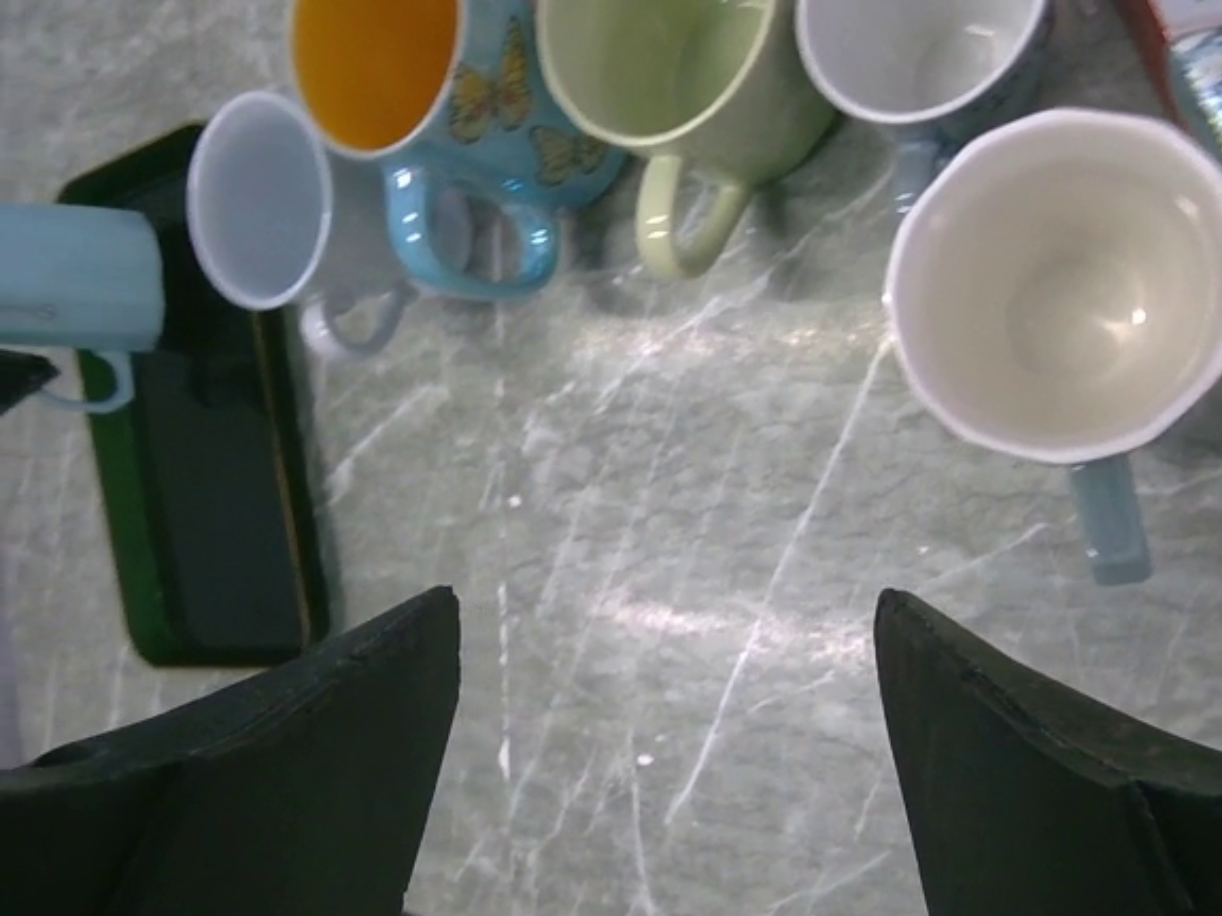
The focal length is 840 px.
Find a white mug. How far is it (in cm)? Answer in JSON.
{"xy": [1074, 285], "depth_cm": 29.5}
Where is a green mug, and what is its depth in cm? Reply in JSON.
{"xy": [696, 86], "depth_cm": 34.4}
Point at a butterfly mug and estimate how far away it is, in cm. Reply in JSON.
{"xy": [460, 73], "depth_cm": 26.6}
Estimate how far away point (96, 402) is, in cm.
54.4
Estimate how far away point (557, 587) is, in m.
0.413
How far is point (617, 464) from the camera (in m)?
0.389
